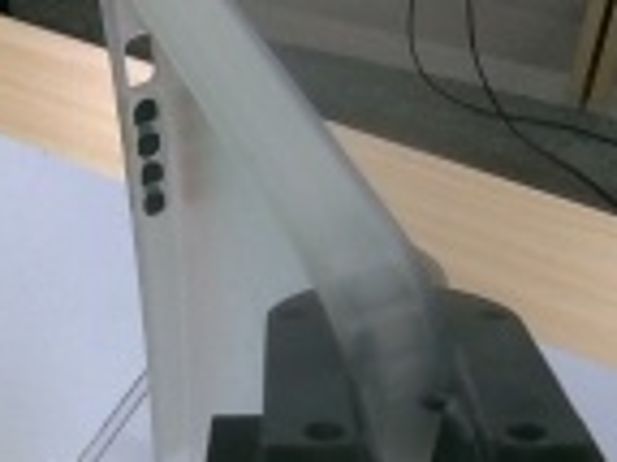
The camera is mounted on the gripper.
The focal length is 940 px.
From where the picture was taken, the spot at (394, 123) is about one thousand six hundred ten millimetres away.
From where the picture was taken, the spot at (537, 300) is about three hundred seventy-six millimetres away.
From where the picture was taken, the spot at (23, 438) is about two hundred ninety-six millimetres away.
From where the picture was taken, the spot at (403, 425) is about ninety-one millimetres away.
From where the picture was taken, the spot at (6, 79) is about four hundred seventy-nine millimetres away.
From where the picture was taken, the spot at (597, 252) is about three hundred ninety-five millimetres away.
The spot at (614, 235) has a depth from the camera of four hundred two millimetres.
